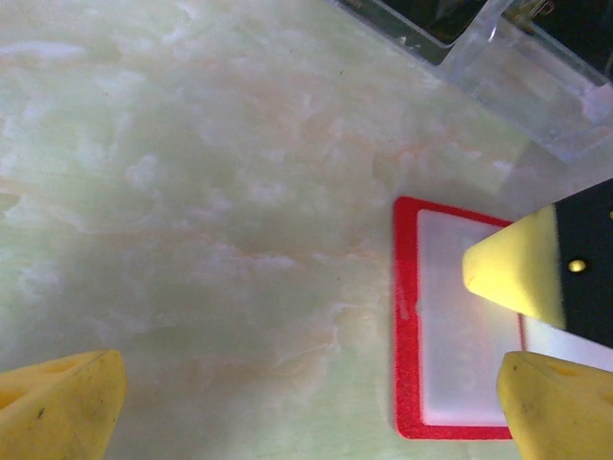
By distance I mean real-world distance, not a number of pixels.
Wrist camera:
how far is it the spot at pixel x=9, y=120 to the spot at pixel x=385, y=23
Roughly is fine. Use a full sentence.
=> The spot at pixel x=385, y=23 lies at a distance from the spot at pixel x=9, y=120 of about 19cm.
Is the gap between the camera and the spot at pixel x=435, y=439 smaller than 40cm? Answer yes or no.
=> yes
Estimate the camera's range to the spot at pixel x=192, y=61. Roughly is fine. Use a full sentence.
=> The spot at pixel x=192, y=61 has a depth from the camera of 17cm.
